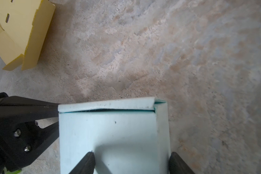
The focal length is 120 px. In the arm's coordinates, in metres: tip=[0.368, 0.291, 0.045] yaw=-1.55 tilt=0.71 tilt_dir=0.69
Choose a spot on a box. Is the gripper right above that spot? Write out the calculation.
Box: at (113, 138)
Spot straight below the gripper: (127, 159)
Offset right in the picture ≈ -0.006 m
Offset up in the picture ≈ 0.018 m
Picture right, in the arm's axes = (cos(yaw), sin(yaw)) = (cos(-1.55), sin(-1.55)) = (0.021, -1.000)
Picture up, in the arm's axes = (-sin(yaw), cos(yaw)) = (1.000, 0.021)
Move = offset right × picture right + offset up × picture up = -0.006 × (0.021, -1.000) + 0.018 × (1.000, 0.021) = (0.018, 0.006) m
Goal = tip + move = (0.368, 0.291) + (0.018, 0.006) = (0.386, 0.297) m
Length of the move = √(0.018² + 0.006²) = 0.019 m
Lined up (within 0.02 m)? 0.019 < 0.02, so yes
